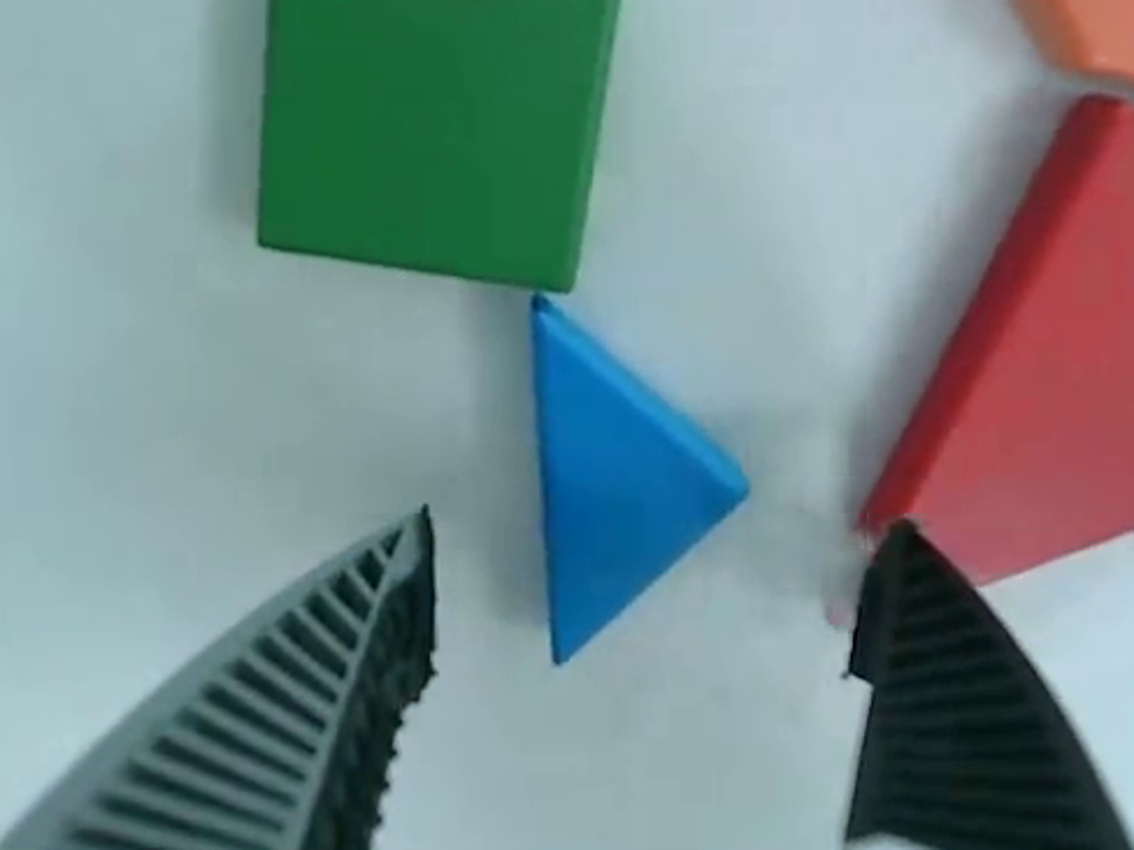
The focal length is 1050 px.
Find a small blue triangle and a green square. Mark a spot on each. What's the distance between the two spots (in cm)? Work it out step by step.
Small blue triangle: at (619, 477), depth ≈ 12.6 cm
Green square: at (440, 98), depth ≈ 10.8 cm
Offset in the image plane ≈ 4.6 cm
Depth offset = 12.6 - 10.8 = 1.8 cm
Total distance = sqrt(offset in the image plane^2 + depth offset^2) = sqrt(4.6^2 + 1.8^2) = 4.9 cm
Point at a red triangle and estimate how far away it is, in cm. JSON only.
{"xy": [1086, 377], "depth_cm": 11.6}
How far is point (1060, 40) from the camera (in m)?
0.109
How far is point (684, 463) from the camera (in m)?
0.125
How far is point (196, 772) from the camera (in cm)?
8.5
